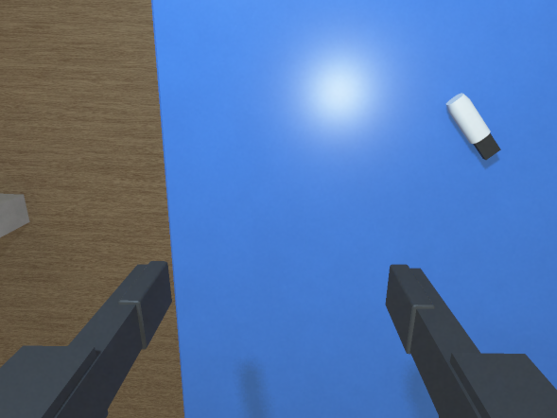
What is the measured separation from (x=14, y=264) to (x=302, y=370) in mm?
1484

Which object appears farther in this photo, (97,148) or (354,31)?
(97,148)

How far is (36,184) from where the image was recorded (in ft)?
4.221

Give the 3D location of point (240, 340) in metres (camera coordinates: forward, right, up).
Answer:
(0.360, -0.038, -0.134)

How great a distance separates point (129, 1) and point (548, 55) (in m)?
1.159

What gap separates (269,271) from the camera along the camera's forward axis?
33.1 centimetres

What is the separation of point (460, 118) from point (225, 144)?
0.603ft

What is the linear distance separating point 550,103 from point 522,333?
0.714 ft

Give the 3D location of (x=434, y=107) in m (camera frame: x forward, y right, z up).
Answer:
(0.274, 0.122, 0.080)

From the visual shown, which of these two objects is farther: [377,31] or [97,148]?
[97,148]

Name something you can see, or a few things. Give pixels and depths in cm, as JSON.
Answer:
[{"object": "plug", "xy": [472, 125], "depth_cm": 26.4}]

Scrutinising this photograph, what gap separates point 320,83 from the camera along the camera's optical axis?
0.272 m

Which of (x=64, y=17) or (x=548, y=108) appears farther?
(x=64, y=17)

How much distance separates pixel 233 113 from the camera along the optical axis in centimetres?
28.3

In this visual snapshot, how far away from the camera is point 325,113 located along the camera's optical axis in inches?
10.99

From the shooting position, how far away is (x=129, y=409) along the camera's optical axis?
1.649 m

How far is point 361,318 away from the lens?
34.4 centimetres

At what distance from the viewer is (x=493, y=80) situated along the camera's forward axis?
0.265 m
